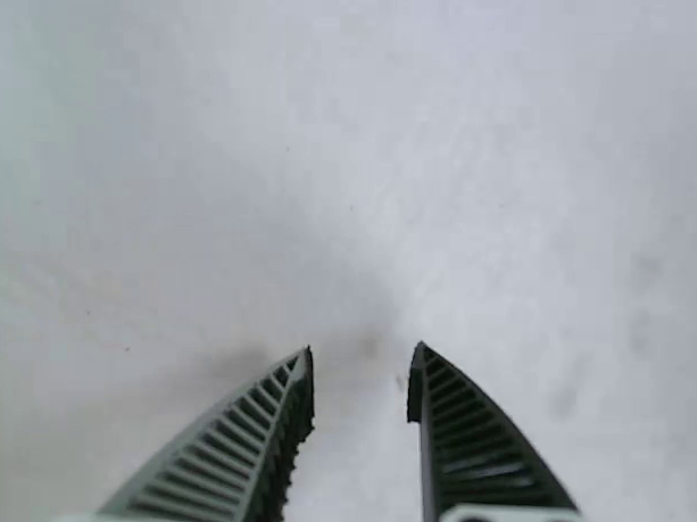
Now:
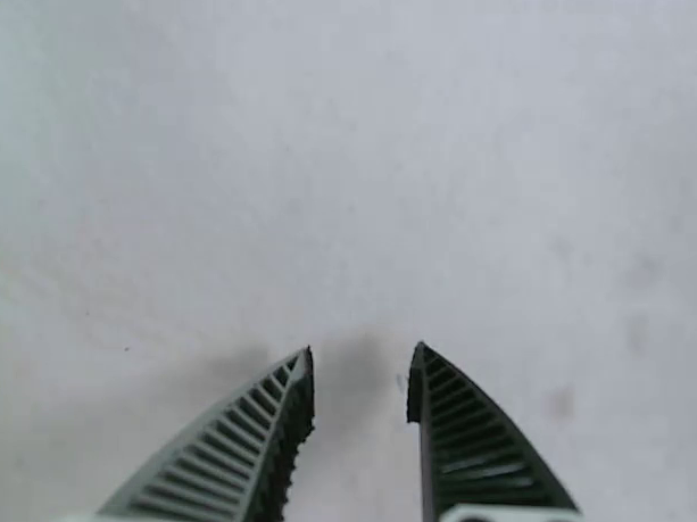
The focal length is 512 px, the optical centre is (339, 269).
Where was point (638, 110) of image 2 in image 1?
[637, 110]
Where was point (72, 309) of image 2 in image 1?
[71, 310]
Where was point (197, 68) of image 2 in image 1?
[196, 68]
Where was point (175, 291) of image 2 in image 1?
[175, 291]
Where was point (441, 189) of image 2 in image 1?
[441, 188]
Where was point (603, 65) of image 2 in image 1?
[602, 65]
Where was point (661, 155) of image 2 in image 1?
[659, 154]
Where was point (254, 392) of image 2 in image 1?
on the gripper
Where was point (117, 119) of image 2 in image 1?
[117, 119]
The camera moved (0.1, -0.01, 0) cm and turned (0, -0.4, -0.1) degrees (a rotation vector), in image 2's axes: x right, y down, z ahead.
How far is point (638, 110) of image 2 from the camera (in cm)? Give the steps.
In image 1: (637, 110)
Lens distortion: small
With the camera's turn undone = (637, 110) rotated by (0, 0.4, 0.1) degrees = (642, 110)
Parallax in x = 642 - 638 = 4 px, too small to triangulate
Estimated depth ≈ 13.9 cm
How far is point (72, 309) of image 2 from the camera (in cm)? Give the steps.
In image 1: (71, 310)
Lens distortion: small
With the camera's turn undone = (71, 310) rotated by (0, 0.4, 0.1) degrees = (75, 309)
Parallax in x = 75 - 72 = 3 px, too small to triangulate
Estimated depth ≈ 13.5 cm
